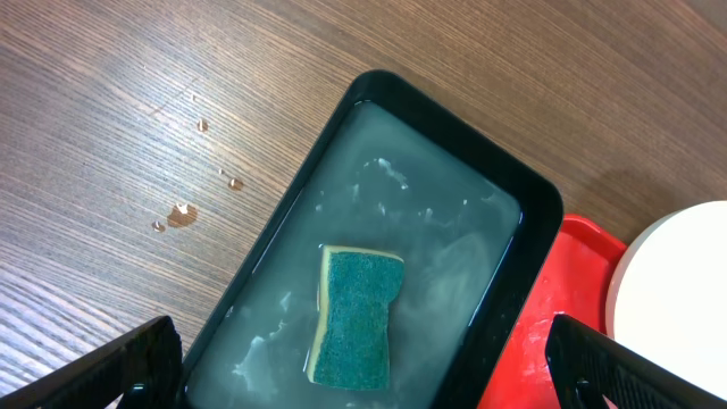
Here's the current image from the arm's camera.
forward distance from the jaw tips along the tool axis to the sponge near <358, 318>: 11.8 centimetres
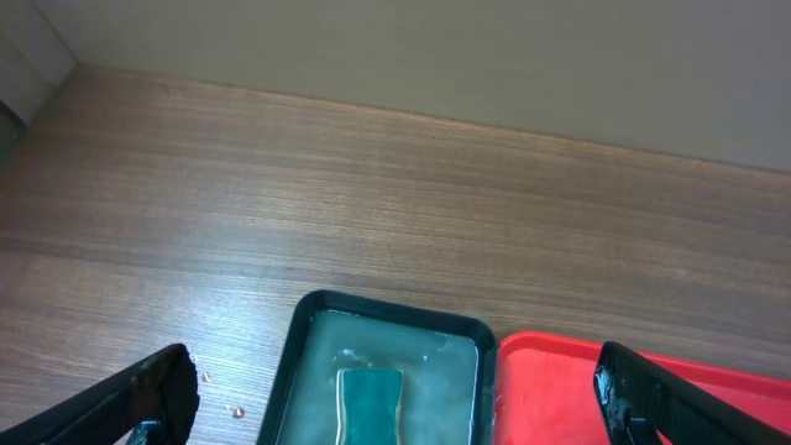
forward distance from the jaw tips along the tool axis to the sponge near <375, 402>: 16.9 centimetres
